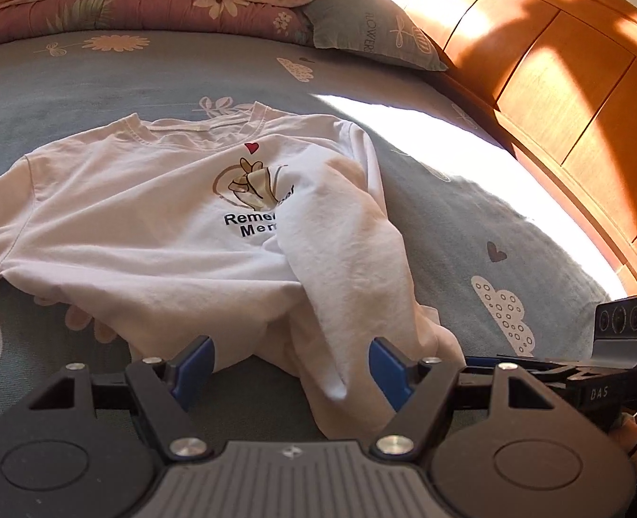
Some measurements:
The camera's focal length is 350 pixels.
In camera coordinates, the bed at (35, 96) has a depth of 36.8 cm.
In camera coordinates, the white T-shirt at (144, 215) has a depth of 27.0 cm.
The real-world distance between the white T-shirt at (144, 215) and the point at (535, 389) is approximately 28.5 cm.
In the comparison between the wooden headboard at (555, 82) and the point at (535, 389), the closer to the camera is the point at (535, 389).
